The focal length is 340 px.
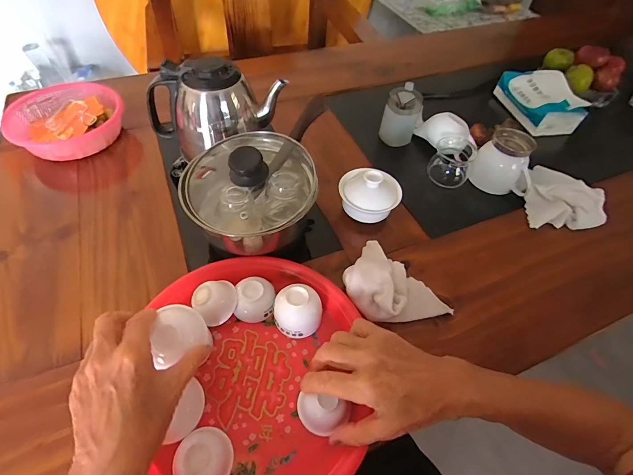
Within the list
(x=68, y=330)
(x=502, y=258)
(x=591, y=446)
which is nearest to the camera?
(x=591, y=446)

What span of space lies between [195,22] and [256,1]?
32.8 centimetres

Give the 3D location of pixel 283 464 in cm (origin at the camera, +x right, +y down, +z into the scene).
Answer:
(-3.0, 20.7, 30.9)

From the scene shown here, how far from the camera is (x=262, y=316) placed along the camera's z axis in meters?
0.384

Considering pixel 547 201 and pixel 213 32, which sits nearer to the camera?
pixel 547 201

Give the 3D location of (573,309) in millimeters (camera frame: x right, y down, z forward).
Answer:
(328, 92, 441)

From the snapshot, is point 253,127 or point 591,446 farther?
point 253,127

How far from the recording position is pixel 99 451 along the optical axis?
0.217 m

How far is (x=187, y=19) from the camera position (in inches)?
54.04

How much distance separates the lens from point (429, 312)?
405mm

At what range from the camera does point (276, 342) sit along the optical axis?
376mm

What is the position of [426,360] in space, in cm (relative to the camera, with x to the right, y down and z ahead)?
(9.6, 10.7, 29.9)

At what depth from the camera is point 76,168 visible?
0.525m

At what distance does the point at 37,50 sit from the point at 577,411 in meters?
1.775

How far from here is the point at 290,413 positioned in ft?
1.099

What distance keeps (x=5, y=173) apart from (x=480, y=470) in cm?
121.2

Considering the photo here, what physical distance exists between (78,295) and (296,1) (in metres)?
1.499

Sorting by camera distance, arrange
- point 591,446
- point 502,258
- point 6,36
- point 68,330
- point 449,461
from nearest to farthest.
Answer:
point 591,446
point 68,330
point 502,258
point 449,461
point 6,36

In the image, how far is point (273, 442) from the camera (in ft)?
1.047

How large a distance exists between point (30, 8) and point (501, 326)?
6.458 ft

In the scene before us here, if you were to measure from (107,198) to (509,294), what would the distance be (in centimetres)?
57.9

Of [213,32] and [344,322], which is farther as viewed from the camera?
[213,32]

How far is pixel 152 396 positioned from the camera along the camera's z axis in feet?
0.801
